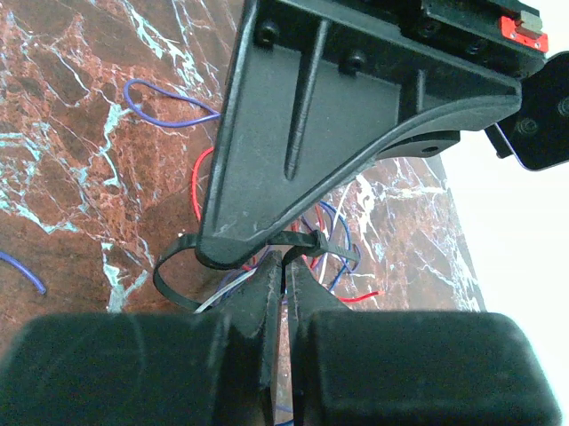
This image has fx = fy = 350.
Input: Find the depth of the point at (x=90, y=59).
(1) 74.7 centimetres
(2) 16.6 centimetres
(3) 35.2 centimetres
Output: 2
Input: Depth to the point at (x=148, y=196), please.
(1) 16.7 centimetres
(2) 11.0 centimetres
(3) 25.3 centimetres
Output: 1
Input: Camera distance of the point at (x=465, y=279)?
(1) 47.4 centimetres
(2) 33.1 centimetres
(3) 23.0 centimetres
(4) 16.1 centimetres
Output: 1
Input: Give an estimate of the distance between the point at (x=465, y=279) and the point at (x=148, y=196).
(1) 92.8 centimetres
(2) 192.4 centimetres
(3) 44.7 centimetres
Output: 3
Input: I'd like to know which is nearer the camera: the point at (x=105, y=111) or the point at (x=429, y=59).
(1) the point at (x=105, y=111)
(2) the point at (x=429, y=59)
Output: 2
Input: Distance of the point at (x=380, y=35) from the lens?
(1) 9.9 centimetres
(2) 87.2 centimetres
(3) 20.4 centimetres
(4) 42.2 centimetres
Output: 1
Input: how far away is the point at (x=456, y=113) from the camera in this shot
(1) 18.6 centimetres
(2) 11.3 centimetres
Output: 2
